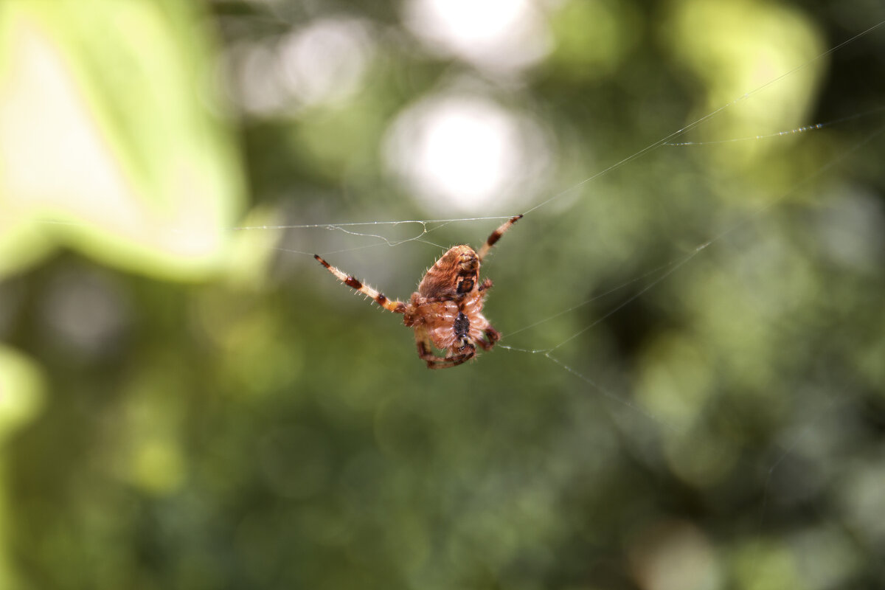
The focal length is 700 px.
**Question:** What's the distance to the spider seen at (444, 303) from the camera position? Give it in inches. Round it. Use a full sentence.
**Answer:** The depth of the spider seen at (444, 303) is 3 inches.

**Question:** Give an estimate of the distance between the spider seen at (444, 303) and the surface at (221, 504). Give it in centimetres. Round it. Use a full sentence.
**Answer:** The distance separating the spider seen at (444, 303) and the surface at (221, 504) is roughly 6 centimetres.

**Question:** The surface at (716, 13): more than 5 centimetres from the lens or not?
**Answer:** yes

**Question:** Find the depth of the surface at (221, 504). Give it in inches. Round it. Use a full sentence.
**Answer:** The range from the camera to the surface at (221, 504) is 4 inches.

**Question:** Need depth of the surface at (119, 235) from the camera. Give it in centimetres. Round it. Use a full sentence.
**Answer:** The surface at (119, 235) is at a depth of 6 centimetres.

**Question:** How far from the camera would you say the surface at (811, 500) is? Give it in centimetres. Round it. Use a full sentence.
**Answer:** From the lens, the surface at (811, 500) is about 11 centimetres away.

